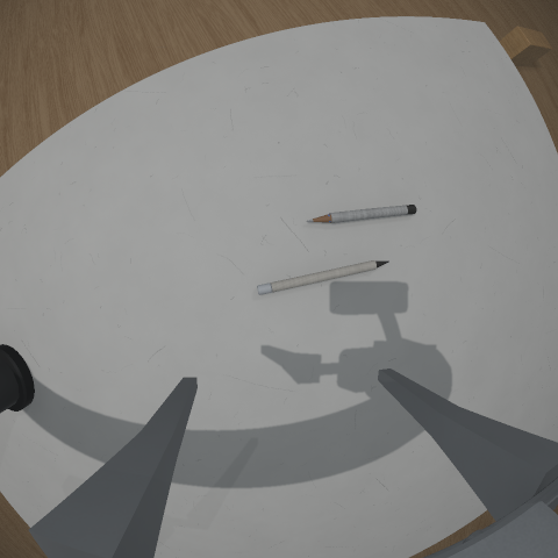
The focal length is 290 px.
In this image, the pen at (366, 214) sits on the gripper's right.
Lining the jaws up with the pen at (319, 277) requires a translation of 43 millimetres to the right and 49 millimetres up.
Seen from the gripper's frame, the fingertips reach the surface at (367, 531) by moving 159 millimetres to the right, 335 millimetres down and 111 millimetres forward.
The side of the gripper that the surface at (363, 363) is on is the right.
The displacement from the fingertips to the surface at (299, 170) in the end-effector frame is 27 millimetres to the right, 149 millimetres up and 121 millimetres forward.
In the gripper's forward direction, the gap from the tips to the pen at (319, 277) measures 110 millimetres.
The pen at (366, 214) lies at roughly 248 millimetres from the camera.
